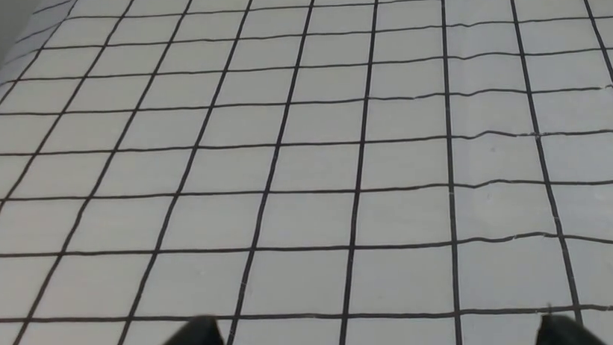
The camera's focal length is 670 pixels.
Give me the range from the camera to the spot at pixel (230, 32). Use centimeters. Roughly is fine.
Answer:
It's 49 cm away.
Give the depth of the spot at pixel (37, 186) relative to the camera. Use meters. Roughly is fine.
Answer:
I'd estimate 0.39 m.
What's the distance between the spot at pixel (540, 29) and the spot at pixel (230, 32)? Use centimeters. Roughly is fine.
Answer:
21 cm or so.
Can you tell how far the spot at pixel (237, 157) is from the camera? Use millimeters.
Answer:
Depth: 381 mm.
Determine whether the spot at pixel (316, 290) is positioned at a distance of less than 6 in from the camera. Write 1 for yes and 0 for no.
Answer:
0
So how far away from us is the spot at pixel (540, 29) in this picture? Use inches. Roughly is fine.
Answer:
Close to 17 in.
